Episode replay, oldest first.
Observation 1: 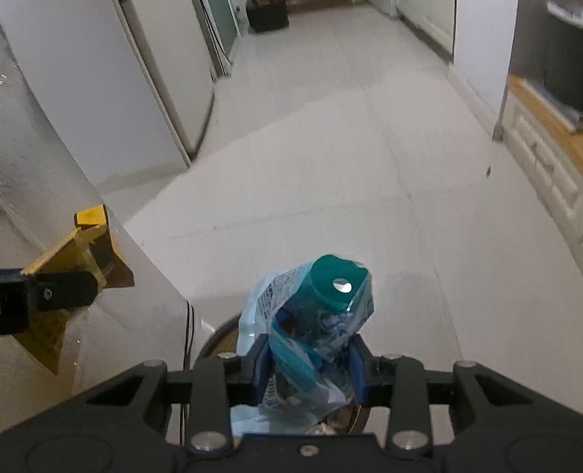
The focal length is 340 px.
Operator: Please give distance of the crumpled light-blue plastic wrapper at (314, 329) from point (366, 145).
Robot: Approx. 1024 mm
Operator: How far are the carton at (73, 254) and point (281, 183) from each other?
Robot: Approx. 886 mm
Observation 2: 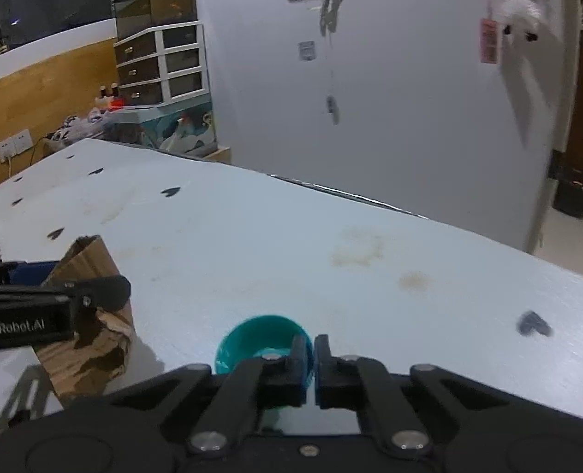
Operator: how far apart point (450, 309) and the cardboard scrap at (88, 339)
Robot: Approx. 234 mm
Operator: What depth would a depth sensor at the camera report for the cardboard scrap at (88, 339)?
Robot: Approx. 169 mm
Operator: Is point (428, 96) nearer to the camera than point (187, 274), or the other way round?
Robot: Point (187, 274)
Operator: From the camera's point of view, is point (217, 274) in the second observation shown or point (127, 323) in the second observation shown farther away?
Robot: Point (217, 274) in the second observation shown
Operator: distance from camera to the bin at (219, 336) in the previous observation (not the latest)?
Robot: Approx. 482 mm
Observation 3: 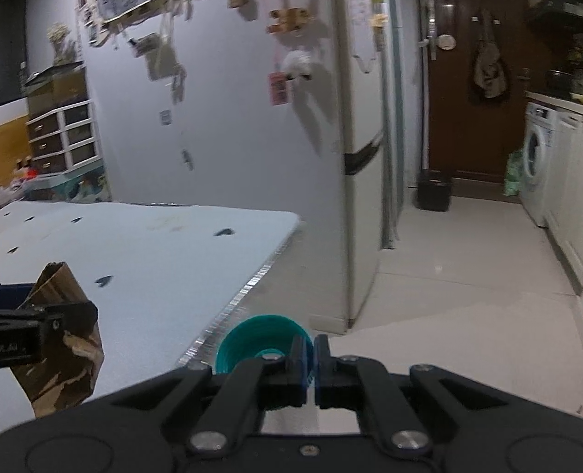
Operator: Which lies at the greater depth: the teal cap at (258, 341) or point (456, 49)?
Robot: Point (456, 49)
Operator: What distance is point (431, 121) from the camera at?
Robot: Approx. 2669 mm
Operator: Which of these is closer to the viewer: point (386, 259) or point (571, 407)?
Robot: Point (571, 407)
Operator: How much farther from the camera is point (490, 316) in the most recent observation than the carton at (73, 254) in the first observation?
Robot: 1128 mm
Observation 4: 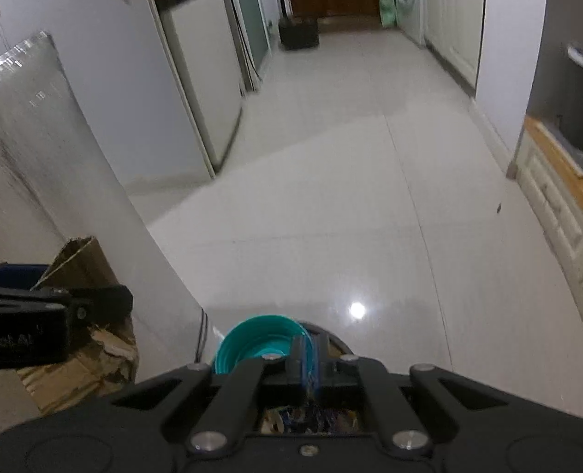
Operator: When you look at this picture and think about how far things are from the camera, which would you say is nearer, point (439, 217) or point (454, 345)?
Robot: Point (454, 345)
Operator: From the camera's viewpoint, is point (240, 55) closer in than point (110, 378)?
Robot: No
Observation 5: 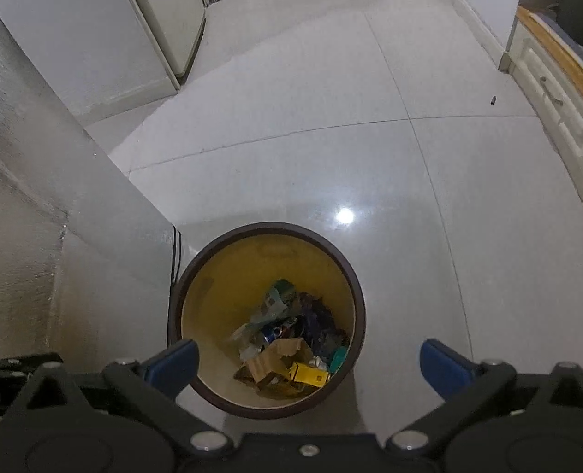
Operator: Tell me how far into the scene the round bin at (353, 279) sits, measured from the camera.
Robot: Approx. 401 mm
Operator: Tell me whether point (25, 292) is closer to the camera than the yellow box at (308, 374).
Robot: Yes
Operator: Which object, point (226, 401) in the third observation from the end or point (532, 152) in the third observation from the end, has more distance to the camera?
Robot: Point (532, 152) in the third observation from the end
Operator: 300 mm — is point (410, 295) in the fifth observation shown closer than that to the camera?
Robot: No
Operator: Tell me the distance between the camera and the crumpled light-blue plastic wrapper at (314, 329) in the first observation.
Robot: Approx. 131 mm
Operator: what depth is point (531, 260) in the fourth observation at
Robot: Approx. 801 mm
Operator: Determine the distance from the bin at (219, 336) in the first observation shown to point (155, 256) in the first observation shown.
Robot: Approx. 559 mm
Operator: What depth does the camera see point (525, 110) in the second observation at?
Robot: Approx. 584 mm
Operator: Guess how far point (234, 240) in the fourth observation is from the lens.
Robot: Approx. 1027 mm
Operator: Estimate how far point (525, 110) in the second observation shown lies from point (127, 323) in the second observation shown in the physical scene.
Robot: Approx. 794 mm
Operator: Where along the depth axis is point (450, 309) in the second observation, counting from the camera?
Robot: Approx. 216 mm
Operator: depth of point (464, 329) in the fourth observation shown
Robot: Approx. 722 mm
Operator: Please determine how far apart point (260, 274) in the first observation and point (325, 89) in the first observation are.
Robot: Approx. 905 mm
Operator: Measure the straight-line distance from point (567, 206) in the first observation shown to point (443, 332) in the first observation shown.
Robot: Approx. 483 mm
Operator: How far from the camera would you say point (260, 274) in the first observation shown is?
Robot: Approx. 844 mm
